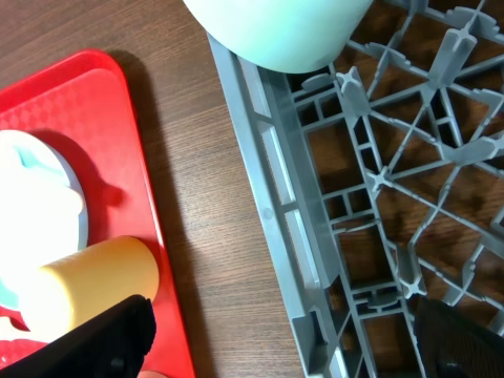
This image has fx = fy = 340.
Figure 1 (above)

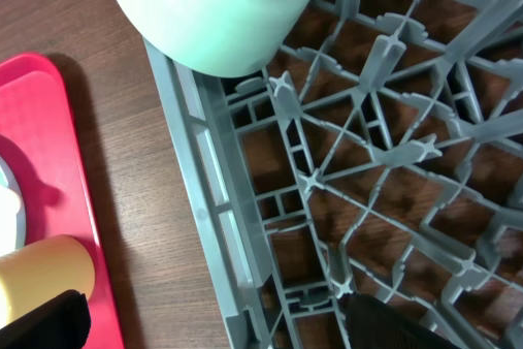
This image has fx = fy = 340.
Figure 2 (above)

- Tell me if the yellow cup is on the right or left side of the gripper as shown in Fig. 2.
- Left.
